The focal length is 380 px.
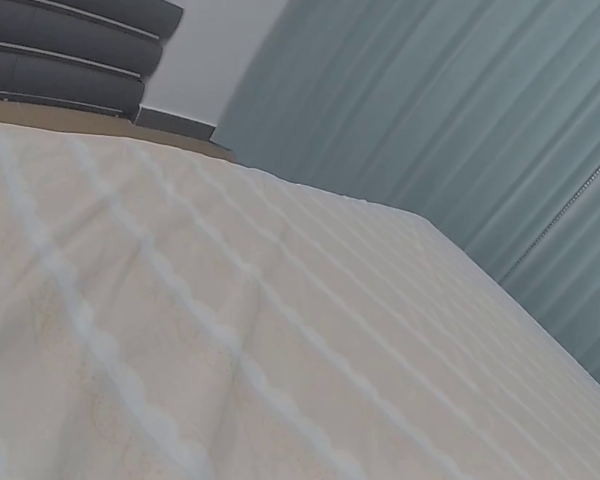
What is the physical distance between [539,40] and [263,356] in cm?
154.4

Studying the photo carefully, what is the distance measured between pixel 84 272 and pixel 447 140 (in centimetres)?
141.6

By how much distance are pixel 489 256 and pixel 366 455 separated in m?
1.262

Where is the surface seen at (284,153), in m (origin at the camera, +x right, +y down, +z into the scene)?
(-0.081, -0.411, 1.892)

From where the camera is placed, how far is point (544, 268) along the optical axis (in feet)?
3.804

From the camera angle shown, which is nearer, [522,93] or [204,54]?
[522,93]

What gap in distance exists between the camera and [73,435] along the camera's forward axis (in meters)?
0.145

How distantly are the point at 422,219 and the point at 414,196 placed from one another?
1.269 ft

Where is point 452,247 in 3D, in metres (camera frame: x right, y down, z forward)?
(0.435, 0.008, 1.046)

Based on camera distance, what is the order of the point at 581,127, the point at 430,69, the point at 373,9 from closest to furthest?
the point at 581,127 < the point at 430,69 < the point at 373,9

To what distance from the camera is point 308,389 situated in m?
0.241

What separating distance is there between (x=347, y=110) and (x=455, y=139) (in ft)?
1.668

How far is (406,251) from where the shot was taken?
0.693 metres

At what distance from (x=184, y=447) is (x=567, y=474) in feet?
1.328

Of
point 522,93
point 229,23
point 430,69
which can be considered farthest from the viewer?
point 229,23

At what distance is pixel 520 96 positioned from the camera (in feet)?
4.081

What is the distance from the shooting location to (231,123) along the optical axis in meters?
2.126

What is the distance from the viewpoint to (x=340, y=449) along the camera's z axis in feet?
0.669

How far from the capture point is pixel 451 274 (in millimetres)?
761

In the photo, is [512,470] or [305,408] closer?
[305,408]

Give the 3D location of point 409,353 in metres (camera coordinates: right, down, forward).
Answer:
(0.106, 0.111, 0.354)

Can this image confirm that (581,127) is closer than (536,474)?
No

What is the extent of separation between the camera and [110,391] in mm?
174
